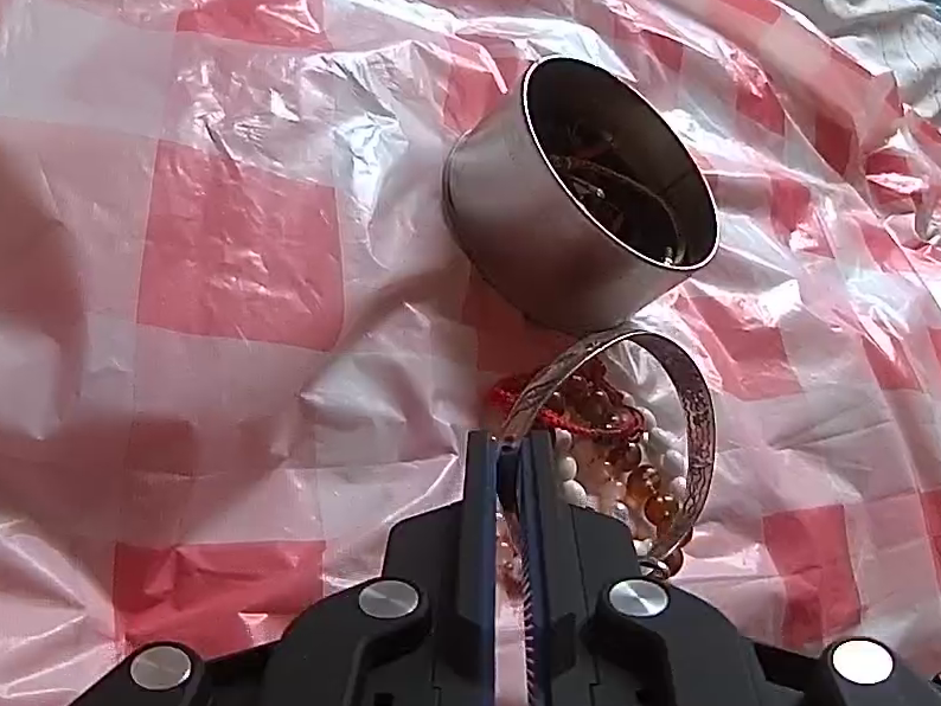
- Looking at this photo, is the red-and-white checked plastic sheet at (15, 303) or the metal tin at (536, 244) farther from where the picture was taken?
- The metal tin.
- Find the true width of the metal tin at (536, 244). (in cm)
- About 8.7 centimetres, judging by the image.
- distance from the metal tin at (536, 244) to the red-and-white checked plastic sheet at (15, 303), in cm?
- ~16.0 centimetres
